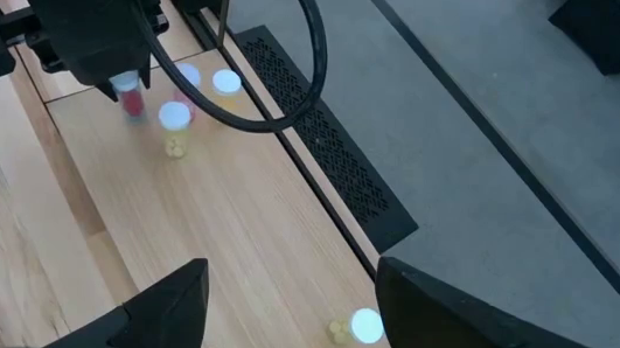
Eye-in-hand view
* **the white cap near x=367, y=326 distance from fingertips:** 22.5 centimetres.
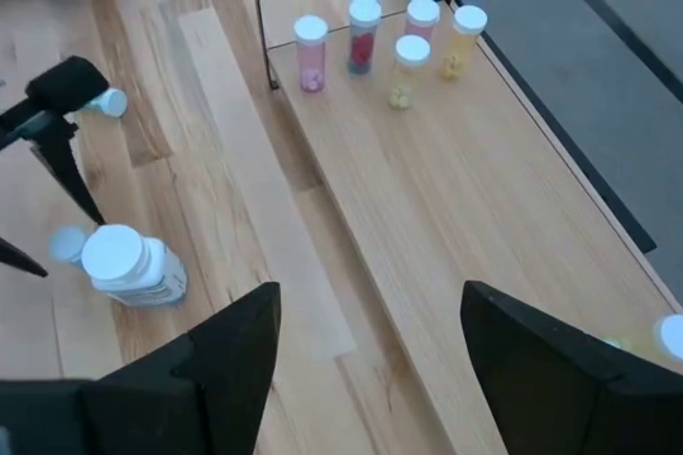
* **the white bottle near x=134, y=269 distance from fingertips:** 21.4 centimetres.
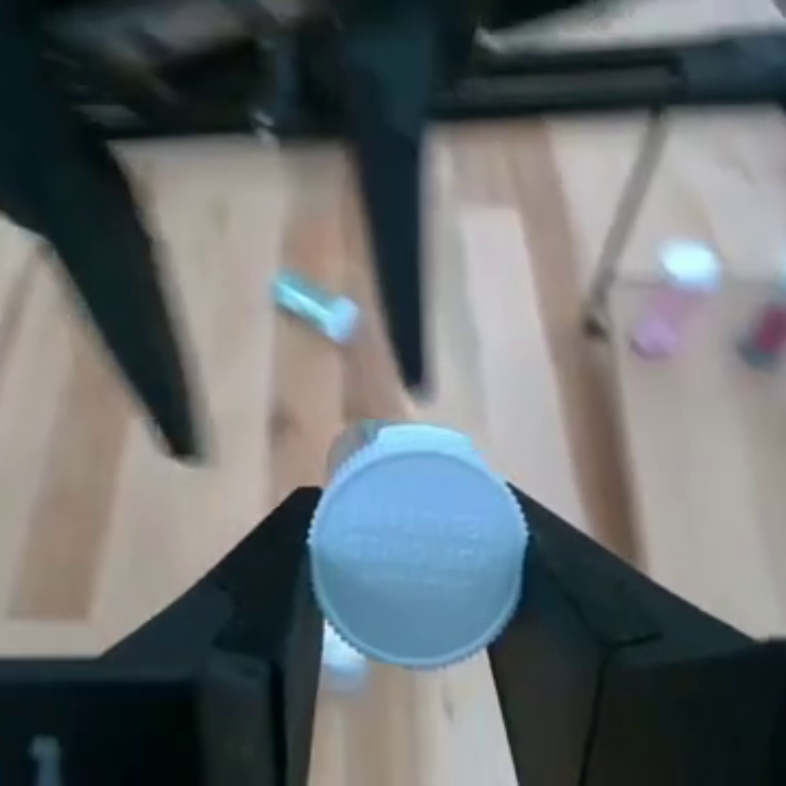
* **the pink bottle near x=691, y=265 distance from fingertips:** 29.1 centimetres.
